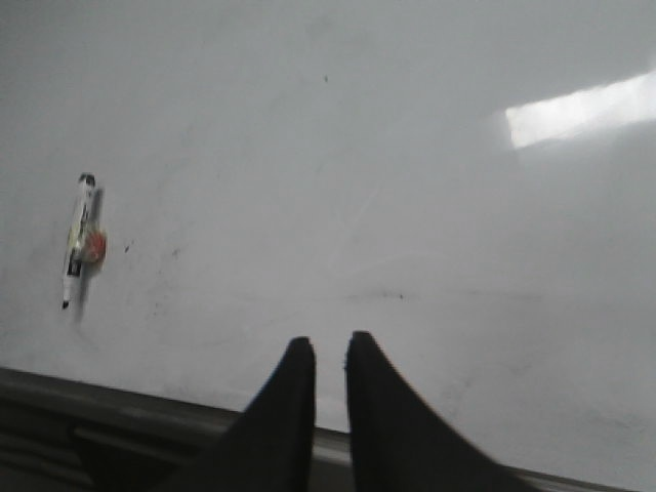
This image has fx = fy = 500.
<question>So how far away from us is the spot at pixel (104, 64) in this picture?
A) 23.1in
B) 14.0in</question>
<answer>A</answer>
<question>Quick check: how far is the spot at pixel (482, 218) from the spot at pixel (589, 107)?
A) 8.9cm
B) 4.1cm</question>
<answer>A</answer>
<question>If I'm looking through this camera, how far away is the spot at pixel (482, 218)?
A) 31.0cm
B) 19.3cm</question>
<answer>A</answer>
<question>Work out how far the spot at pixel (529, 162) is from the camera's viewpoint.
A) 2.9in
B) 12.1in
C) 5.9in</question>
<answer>B</answer>
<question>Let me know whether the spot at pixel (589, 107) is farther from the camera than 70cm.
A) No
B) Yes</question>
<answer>A</answer>
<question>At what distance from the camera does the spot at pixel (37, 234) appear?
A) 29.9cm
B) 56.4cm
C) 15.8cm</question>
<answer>B</answer>
